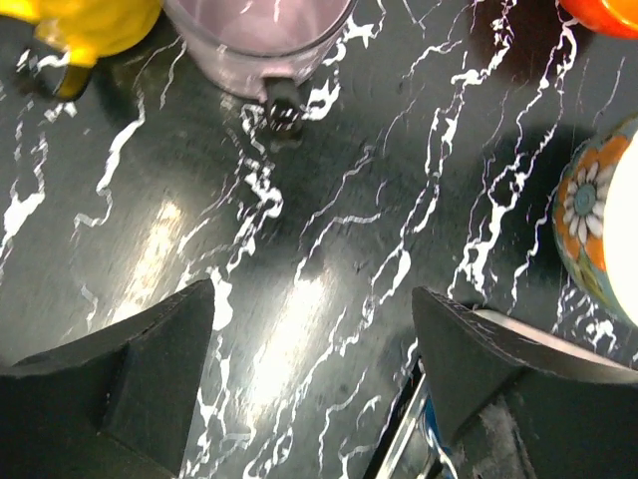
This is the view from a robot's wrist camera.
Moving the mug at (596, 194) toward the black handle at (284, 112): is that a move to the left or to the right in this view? Left
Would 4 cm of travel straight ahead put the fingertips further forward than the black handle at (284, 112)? No
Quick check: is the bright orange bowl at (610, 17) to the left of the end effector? No
